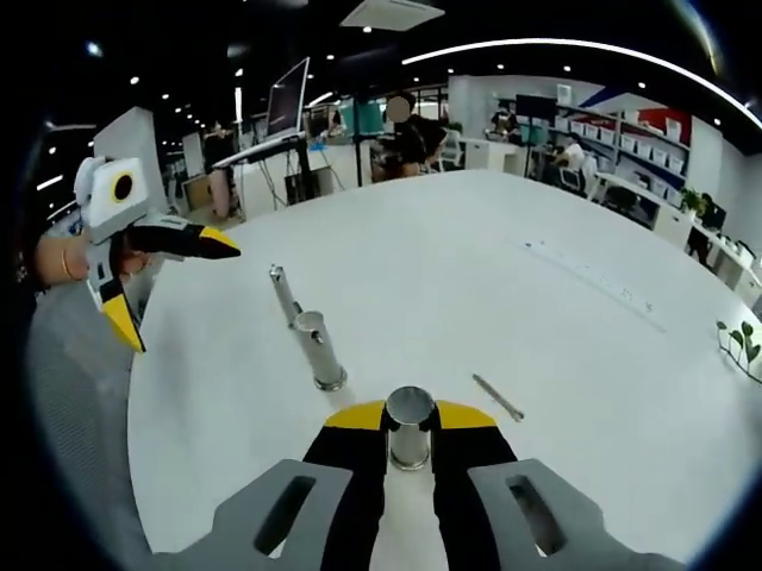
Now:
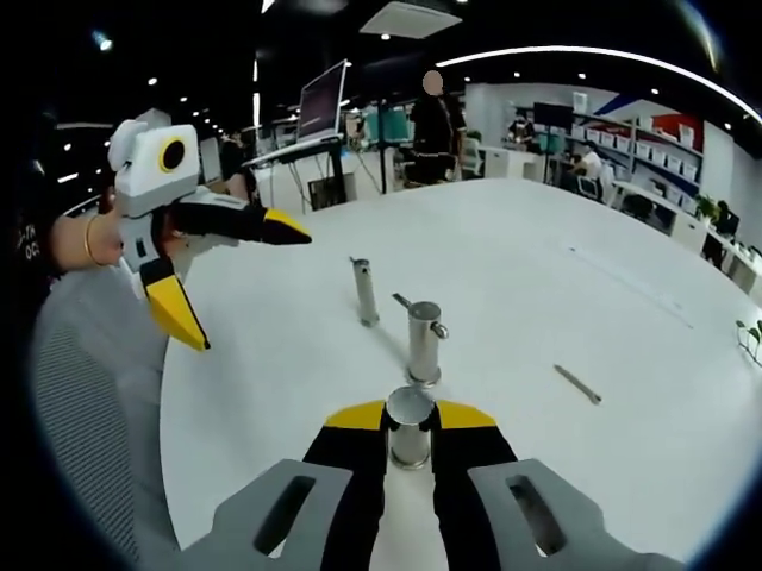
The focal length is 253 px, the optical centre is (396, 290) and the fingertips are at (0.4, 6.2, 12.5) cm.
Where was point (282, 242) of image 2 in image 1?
[217, 256]
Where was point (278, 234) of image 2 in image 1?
[212, 250]
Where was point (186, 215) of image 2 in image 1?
[139, 236]
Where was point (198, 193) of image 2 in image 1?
[149, 215]
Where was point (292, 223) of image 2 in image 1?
[223, 238]
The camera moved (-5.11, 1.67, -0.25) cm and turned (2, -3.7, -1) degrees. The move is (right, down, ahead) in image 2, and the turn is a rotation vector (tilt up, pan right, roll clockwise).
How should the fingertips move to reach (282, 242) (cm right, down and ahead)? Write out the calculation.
In image 1: (217, 256)
Lens distortion: too large to triangulate
Depth by eye ~ 20.2 cm
Right of the camera ~ -10.0 cm
Down from the camera ~ -4.2 cm
Offset = (right, down, depth) - fingertips = (-10.0, -4.2, 20.2) - (0.4, 6.2, 12.5) = (-10.4, -10.4, 7.7) cm
Between the fingers? no
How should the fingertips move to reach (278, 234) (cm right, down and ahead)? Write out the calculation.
In image 1: (212, 250)
Lens distortion: too large to triangulate
Depth by eye ~ 19.7 cm
Right of the camera ~ -10.3 cm
Down from the camera ~ -4.8 cm
Offset = (right, down, depth) - fingertips = (-10.3, -4.8, 19.7) - (0.4, 6.2, 12.5) = (-10.7, -11.0, 7.2) cm
Between the fingers? no
